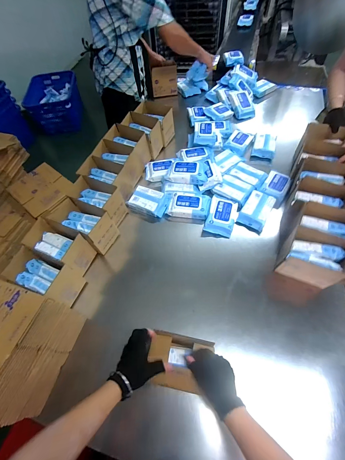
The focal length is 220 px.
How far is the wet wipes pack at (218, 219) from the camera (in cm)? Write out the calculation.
Opposite edges: (228, 199), (216, 235)
True span ≈ 14.8 cm
Span in pixels = √((228 - 216)² + (235 - 199)²) = 38 px
Distance from the camera = focal length · true span / span in pixels = 220 · 14.8 / 38 = 85.7 cm
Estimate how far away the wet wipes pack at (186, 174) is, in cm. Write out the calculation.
Opposite edges: (166, 175), (207, 178)
True span ≈ 17.6 cm
Span in pixels = √((207 - 166)² + (178 - 175)²) = 41 px
Distance from the camera = focal length · true span / span in pixels = 220 · 17.6 / 41 = 94.4 cm
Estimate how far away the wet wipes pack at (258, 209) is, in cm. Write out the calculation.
Opposite edges: (264, 193), (247, 228)
True span ≈ 15.5 cm
Span in pixels = √((264 - 247)² + (228 - 193)²) = 39 px
Distance from the camera = focal length · true span / span in pixels = 220 · 15.5 / 39 = 87.4 cm
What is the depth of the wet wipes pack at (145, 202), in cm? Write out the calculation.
Opposite edges: (130, 196), (167, 208)
True span ≈ 15.8 cm
Span in pixels = √((167 - 130)² + (208 - 196)²) = 39 px
Distance from the camera = focal length · true span / span in pixels = 220 · 15.8 / 39 = 89.1 cm
